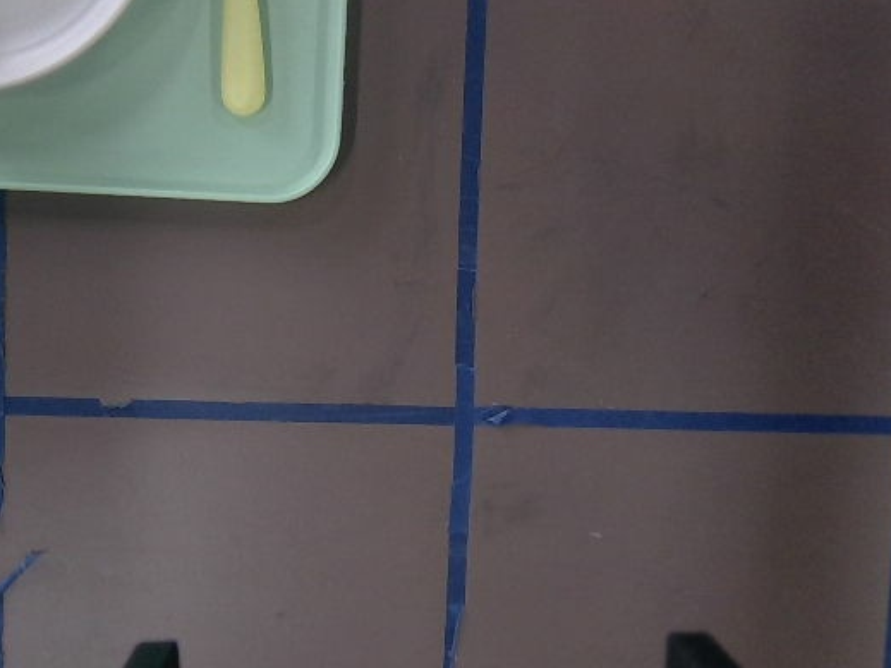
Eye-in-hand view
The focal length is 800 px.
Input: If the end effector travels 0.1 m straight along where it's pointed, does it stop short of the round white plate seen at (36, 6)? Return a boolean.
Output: true
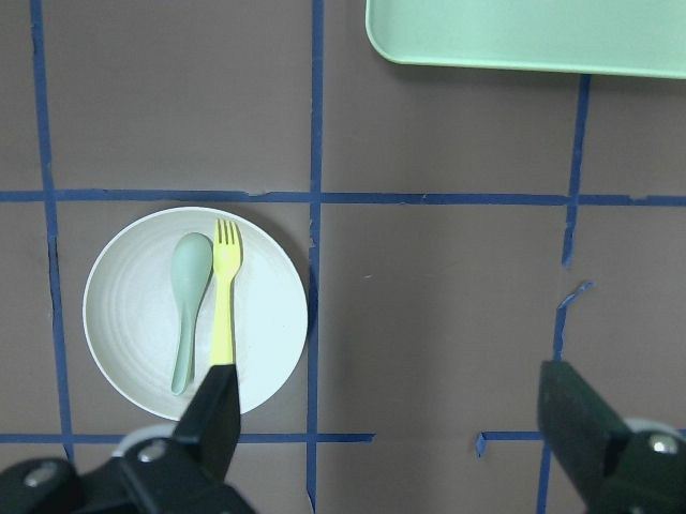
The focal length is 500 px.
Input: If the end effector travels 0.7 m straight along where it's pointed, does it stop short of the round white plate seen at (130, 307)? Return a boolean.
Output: false
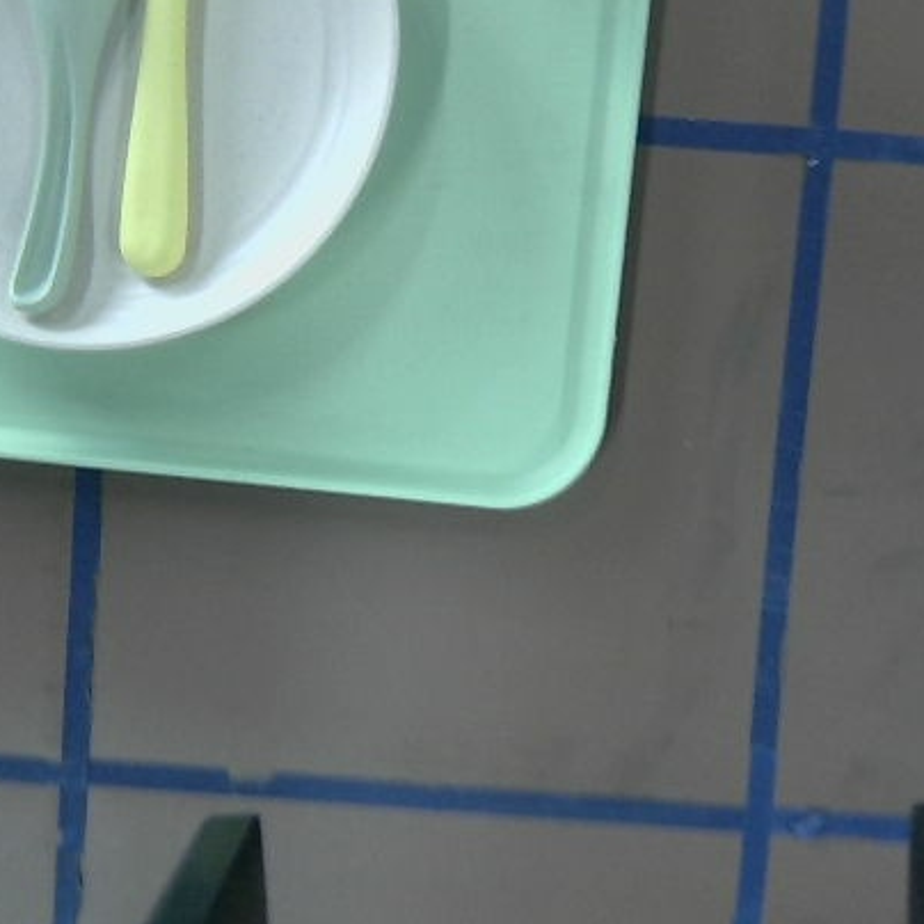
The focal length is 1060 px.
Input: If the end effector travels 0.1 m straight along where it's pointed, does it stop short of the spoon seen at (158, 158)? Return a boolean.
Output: true
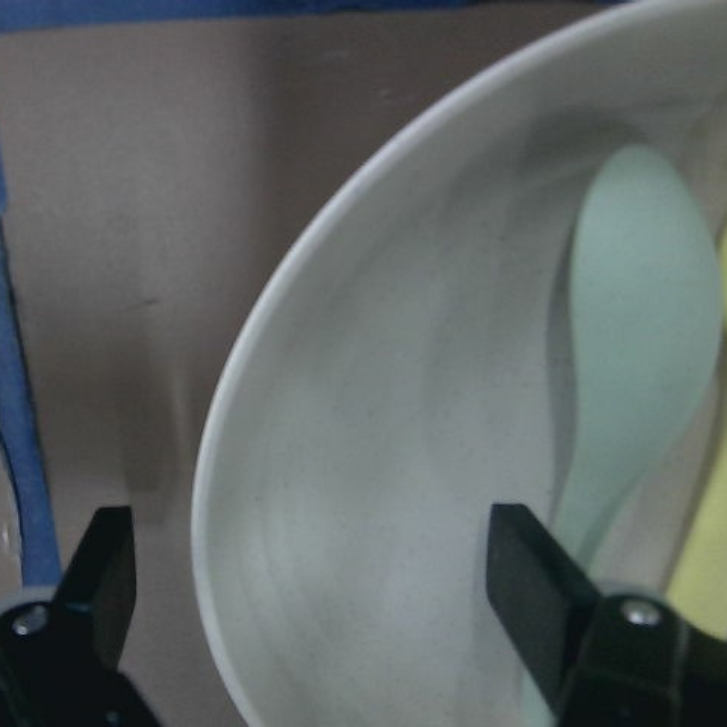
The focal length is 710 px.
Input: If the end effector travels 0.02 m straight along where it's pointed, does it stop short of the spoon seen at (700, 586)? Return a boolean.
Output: false
